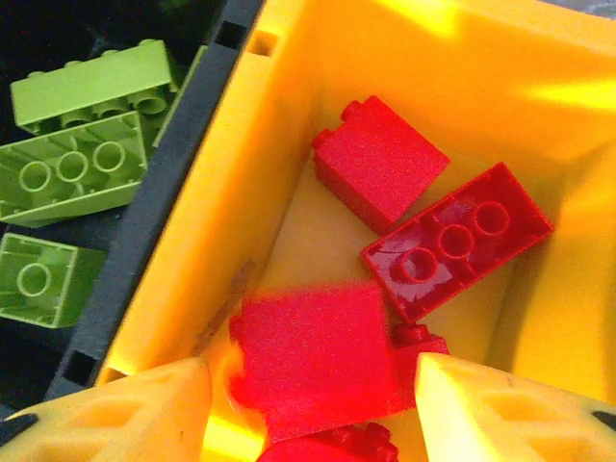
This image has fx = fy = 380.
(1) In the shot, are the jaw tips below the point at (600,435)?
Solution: No.
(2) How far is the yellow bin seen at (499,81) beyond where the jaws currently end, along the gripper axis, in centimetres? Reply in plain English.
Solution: The forward distance from the fingertips along the approach axis to the yellow bin seen at (499,81) is 5.1 centimetres.
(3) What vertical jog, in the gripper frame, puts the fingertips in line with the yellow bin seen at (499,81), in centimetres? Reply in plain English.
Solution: For the arm to point straight at the yellow bin seen at (499,81), its up/down shift in the tool frame is 6.5 centimetres up.
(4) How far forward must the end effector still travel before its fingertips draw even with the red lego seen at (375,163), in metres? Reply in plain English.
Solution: Measured along the approach axis, the fingertips are short of the red lego seen at (375,163) by 0.062 metres.
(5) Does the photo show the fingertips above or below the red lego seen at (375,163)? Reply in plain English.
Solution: The fingertips appear below the red lego seen at (375,163) in the photo.
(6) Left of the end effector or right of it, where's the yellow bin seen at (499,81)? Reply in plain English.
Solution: Measured against the claw, the yellow bin seen at (499,81) lies right.
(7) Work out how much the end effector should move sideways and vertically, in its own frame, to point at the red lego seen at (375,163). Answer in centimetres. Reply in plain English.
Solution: The in-plane displacement from the gripper axis to the red lego seen at (375,163) amounts to 2.3 centimetres right and 3.7 centimetres up.
